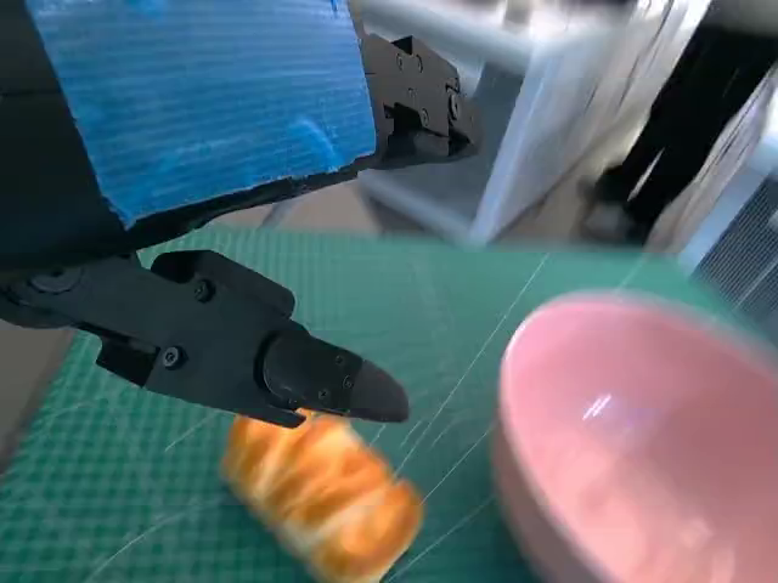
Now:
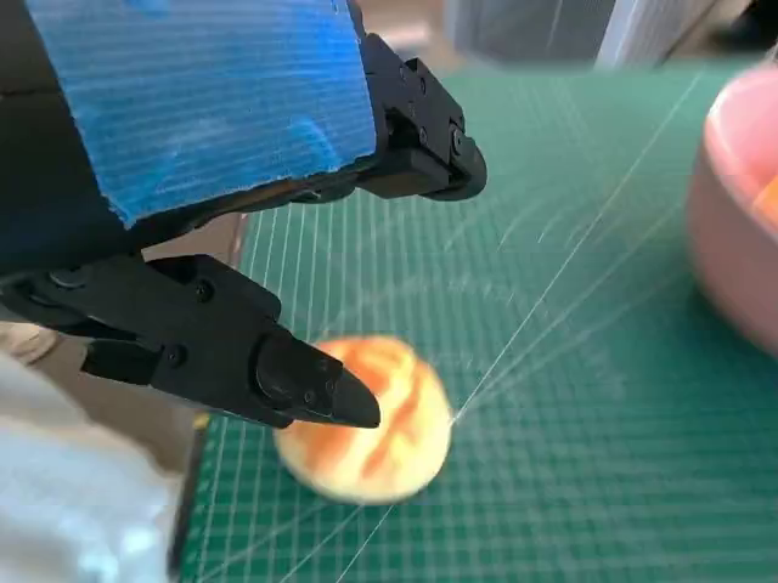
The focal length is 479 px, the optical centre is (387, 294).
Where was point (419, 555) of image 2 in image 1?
out of view
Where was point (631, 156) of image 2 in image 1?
[477, 343]
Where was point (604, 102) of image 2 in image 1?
[459, 282]
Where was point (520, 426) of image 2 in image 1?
out of view
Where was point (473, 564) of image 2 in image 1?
out of view
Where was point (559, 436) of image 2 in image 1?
out of view
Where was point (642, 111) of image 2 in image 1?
[492, 294]
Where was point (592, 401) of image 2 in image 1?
out of view
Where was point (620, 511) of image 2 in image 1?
out of view
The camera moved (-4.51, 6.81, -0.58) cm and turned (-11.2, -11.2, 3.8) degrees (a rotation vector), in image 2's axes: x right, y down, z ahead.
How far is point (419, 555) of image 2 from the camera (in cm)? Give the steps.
In image 1: out of view, so can't triangulate
Depth by eye ~ 19.8 cm
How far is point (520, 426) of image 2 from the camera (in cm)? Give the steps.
In image 1: out of view, so can't triangulate
Depth by eye ~ 23.8 cm
